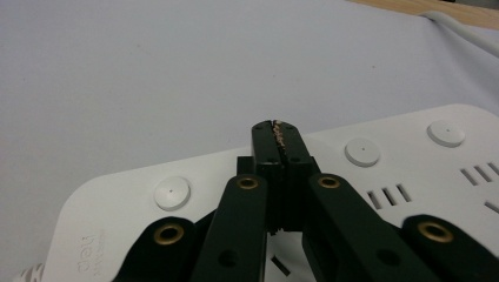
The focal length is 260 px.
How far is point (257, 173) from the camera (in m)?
0.080
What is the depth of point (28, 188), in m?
0.148
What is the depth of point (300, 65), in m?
0.217
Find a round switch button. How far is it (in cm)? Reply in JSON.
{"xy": [361, 150], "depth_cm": 11.3}
